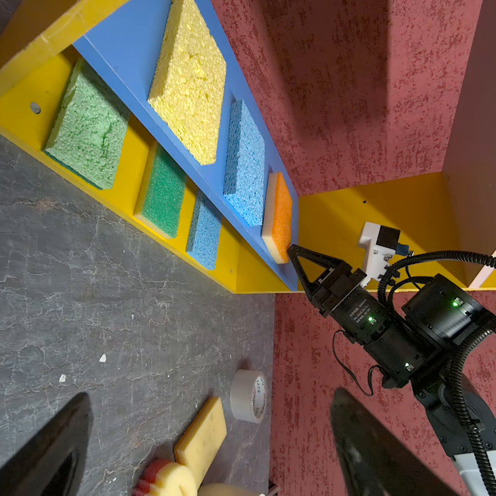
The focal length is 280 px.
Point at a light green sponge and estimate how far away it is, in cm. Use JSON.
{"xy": [89, 131], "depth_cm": 29.2}
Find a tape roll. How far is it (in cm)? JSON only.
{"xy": [249, 386], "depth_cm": 56.6}
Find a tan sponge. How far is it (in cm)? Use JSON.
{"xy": [185, 95], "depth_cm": 22.2}
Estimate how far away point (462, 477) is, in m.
0.30
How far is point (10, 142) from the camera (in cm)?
25.5
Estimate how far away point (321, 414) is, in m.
0.75
